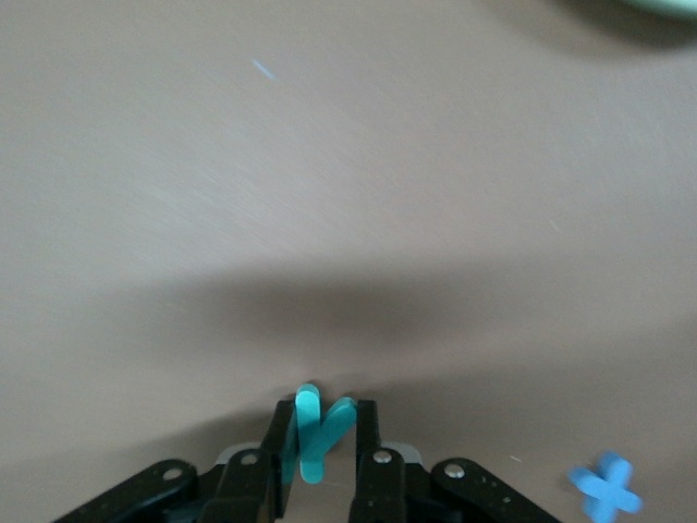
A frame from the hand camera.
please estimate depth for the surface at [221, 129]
16 cm
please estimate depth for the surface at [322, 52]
16 cm
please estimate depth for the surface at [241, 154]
16 cm
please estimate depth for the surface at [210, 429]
17 cm
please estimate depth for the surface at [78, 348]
16 cm
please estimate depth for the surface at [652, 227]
19 cm
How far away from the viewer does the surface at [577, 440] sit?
19 cm
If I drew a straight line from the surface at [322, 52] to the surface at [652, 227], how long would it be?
16 cm
